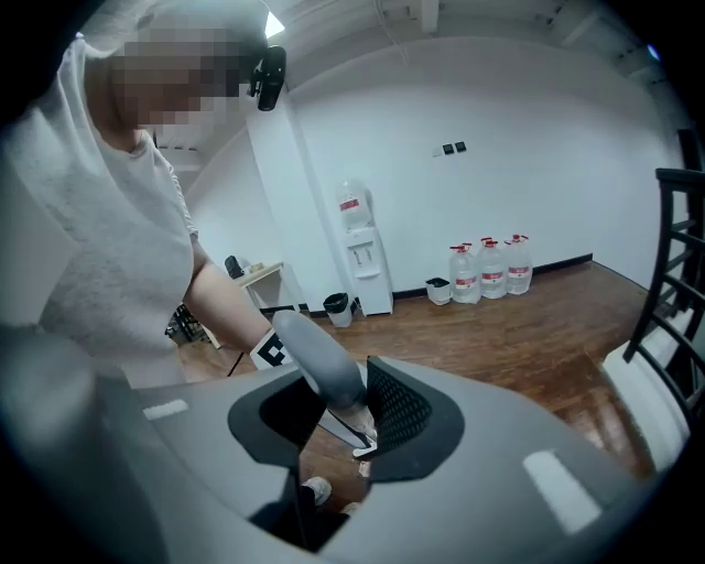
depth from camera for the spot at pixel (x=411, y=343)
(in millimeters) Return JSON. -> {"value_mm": 1166}
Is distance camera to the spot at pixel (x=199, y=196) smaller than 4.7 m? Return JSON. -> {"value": true}
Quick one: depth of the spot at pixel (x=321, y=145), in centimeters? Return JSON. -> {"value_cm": 148.2}
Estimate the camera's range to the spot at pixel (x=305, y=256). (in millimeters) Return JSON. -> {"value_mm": 1735}
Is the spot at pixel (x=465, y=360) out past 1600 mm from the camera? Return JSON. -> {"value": false}
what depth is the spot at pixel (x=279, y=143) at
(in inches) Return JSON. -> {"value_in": 54.7}
